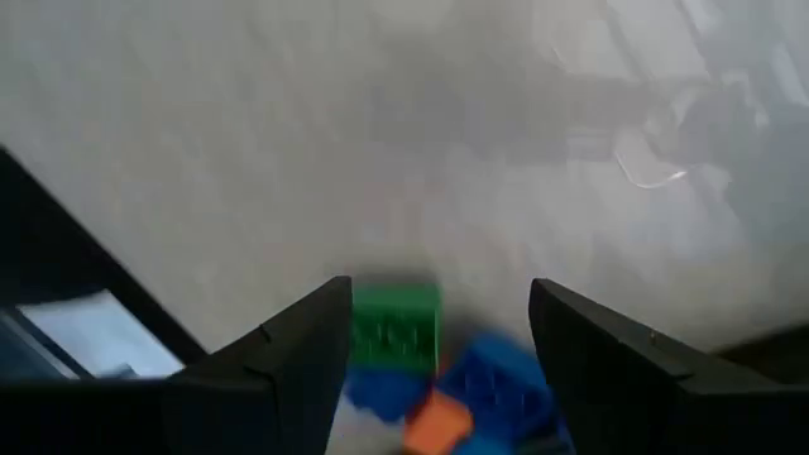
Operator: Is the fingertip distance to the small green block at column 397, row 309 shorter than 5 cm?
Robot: no
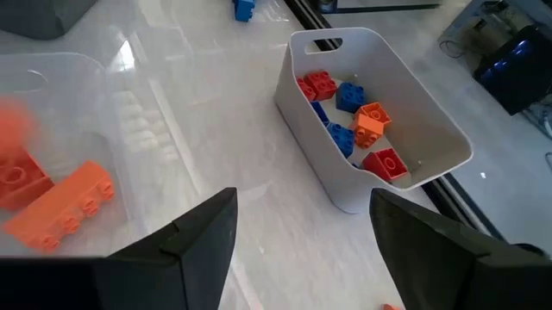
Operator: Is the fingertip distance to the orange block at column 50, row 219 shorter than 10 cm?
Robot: no
